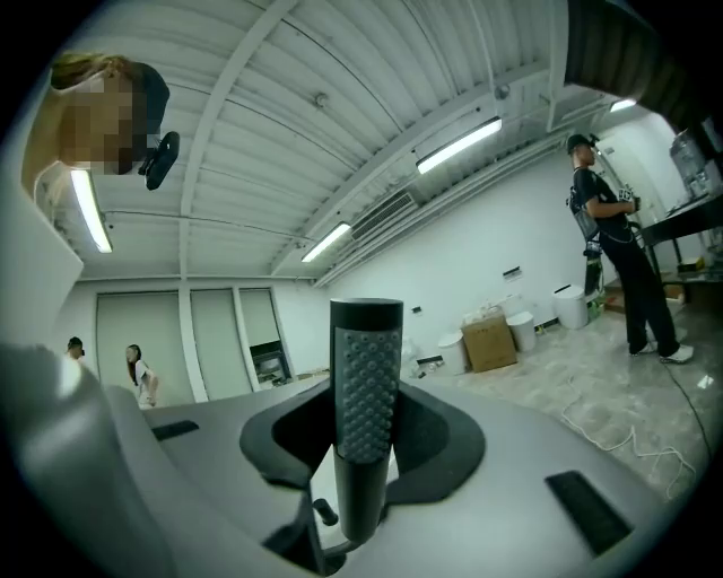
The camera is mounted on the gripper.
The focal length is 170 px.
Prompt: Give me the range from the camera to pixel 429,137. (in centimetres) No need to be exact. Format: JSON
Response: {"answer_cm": 161}

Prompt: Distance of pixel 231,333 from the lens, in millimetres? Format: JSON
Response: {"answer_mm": 2596}

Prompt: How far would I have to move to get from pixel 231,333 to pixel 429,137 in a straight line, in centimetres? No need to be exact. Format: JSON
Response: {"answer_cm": 433}

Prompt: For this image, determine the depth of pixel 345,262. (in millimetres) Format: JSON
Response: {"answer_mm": 3658}

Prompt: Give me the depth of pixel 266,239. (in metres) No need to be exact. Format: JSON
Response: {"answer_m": 2.58}

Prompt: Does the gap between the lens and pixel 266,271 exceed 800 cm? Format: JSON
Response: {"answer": false}

